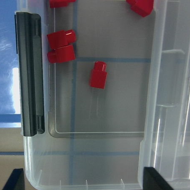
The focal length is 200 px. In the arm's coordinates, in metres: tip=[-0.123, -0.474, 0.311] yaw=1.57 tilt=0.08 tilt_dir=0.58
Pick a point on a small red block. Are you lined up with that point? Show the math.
Small red block: at (98, 75)
Where the gripper would land: (67, 102)
Gap right in the image ≈ 0.067 m
Gap up in the image ≈ 0.065 m
Image right, in the arm's axes = (cos(yaw), sin(yaw)) = (cos(1.57), sin(1.57)) = (0.001, 1.000)
Image up, in the arm's axes = (-sin(yaw), cos(yaw)) = (-1.000, 0.001)
Move = gap right × image right + gap up × image up = 0.067 × (0.001, 1.000) + 0.065 × (-1.000, 0.001) = (-0.065, 0.067) m
Target = tip + move = (-0.123, -0.474) + (-0.065, 0.067) = (-0.188, -0.407) m
Distance to move = √((-0.065)² + 0.067²) = 0.093 m
Lined up (within 0.02 m)? 0.093 ≥ 0.02, so no
